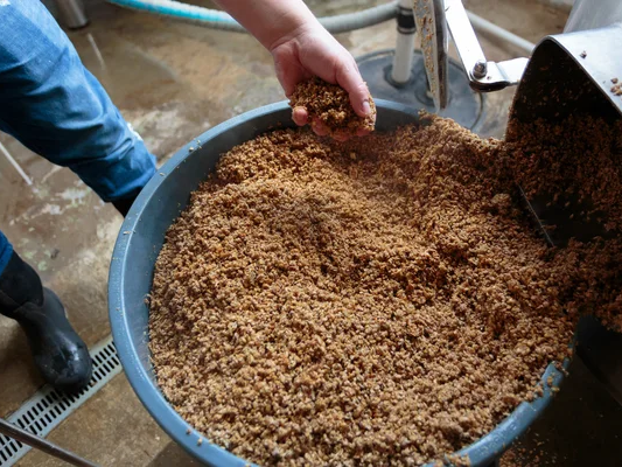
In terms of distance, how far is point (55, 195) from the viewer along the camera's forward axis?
1476 millimetres

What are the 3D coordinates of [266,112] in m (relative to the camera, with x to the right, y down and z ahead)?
(-0.09, -0.25, 0.95)

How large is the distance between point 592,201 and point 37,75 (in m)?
0.95

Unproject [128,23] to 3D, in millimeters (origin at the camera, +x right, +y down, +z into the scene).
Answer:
(-797, -918, 2060)

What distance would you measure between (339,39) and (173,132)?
2.67ft

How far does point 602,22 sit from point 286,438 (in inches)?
28.2

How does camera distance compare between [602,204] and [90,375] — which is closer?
[602,204]

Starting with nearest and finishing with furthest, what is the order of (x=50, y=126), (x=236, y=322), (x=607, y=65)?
1. (x=607, y=65)
2. (x=236, y=322)
3. (x=50, y=126)

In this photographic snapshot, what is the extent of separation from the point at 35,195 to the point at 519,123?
1.41m

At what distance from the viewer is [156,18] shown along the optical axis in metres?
2.09

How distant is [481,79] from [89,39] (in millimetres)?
1843

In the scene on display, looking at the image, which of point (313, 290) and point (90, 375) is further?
point (90, 375)

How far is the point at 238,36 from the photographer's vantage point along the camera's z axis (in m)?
1.98

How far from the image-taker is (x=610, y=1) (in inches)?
24.7

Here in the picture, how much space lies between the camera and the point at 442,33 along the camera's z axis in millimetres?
792

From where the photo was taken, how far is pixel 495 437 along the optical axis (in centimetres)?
58

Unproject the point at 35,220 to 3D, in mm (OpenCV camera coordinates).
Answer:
(-830, -40, 1427)

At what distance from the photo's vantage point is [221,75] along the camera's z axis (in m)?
1.81

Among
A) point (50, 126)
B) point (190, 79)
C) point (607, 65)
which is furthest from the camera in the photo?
point (190, 79)

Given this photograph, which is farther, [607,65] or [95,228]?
[95,228]

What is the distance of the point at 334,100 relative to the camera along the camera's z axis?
80 cm

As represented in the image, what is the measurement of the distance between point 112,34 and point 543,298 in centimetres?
202

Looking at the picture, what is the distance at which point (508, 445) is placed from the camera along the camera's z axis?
23.1 inches
